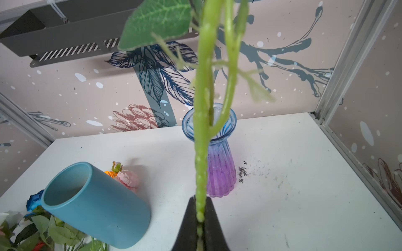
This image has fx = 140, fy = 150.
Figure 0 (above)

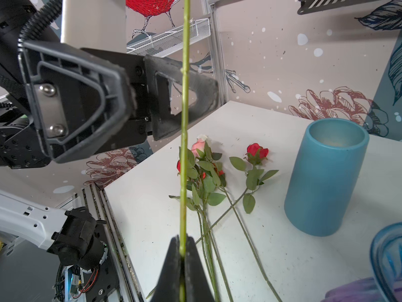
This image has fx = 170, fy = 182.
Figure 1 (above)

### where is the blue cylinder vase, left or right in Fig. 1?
right

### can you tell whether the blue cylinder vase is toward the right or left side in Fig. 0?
left

